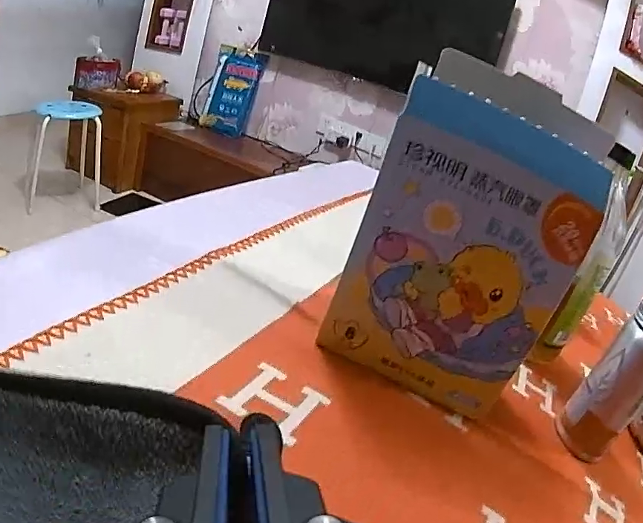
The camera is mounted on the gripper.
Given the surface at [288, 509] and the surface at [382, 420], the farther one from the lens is the surface at [382, 420].
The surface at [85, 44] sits 299.6 centimeters from the camera.
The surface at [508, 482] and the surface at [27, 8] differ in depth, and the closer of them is the surface at [508, 482].
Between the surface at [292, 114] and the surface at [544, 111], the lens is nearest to the surface at [544, 111].
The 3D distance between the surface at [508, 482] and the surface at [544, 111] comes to 21.0 centimeters.
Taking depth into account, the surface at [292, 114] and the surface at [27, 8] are 219.9 centimeters apart.
